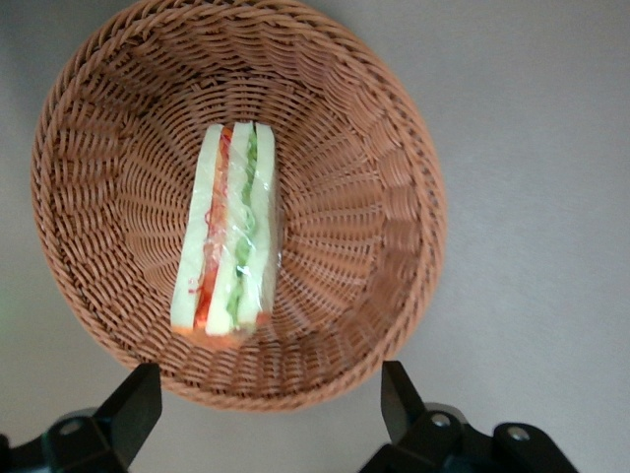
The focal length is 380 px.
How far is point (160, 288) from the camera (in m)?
0.327
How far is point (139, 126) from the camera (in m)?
0.293
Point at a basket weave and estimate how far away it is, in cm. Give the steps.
Pixel: (173, 68)
Edges: (33, 205), (444, 205)
Size in pixels = 444 - 33 = 411 px
Real size ~ 28.7 cm
Distance from the camera = focal length * real size / size in pixels = 380 * 28.7 / 411 = 26.5 cm
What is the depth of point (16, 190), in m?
0.342
